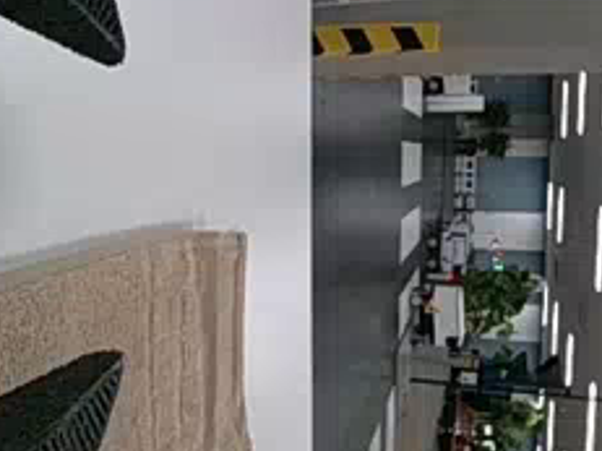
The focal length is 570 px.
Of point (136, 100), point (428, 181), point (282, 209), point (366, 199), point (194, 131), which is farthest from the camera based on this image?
point (428, 181)

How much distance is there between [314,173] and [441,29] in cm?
152.8

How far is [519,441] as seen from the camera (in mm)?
9801

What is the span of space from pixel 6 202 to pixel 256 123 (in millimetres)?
247

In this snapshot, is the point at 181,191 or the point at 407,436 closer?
the point at 181,191

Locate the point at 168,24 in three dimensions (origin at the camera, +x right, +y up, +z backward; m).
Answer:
(-0.076, 0.117, -0.330)

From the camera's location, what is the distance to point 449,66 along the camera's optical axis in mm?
2415

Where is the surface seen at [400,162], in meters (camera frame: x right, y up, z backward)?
(1.175, 0.736, -6.544)

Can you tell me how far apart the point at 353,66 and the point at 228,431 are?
2218mm

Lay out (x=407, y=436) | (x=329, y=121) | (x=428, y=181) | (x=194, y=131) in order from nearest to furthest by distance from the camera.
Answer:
(x=194, y=131) < (x=329, y=121) < (x=407, y=436) < (x=428, y=181)

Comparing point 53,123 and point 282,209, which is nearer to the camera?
point 53,123

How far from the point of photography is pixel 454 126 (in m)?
10.92

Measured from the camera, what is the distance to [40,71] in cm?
24.4

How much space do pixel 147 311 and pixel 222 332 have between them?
94 mm

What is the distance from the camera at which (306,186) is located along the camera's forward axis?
57.1 centimetres

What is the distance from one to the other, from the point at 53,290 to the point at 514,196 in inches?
447.87

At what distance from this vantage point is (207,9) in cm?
37.2

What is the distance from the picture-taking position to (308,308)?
585 mm

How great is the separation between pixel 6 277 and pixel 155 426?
5.15 inches

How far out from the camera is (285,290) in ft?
1.72

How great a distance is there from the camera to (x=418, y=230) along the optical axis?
8285 millimetres

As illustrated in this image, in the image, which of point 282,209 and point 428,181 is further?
point 428,181

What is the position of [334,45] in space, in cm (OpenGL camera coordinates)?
(13.3, 68.6, -212.6)
